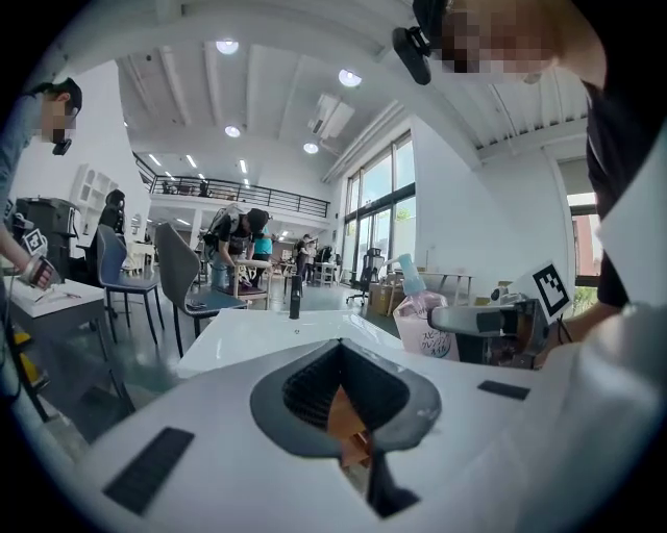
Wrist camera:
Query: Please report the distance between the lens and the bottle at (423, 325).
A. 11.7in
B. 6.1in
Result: B.
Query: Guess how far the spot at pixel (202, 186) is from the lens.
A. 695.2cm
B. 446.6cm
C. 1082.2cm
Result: B.
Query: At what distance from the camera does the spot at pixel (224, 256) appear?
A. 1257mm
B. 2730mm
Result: A.
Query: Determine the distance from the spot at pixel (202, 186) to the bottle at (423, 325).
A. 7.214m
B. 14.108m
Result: A.
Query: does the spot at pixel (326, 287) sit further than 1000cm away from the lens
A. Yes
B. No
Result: B.
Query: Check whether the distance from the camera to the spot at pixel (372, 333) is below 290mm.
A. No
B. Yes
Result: A.
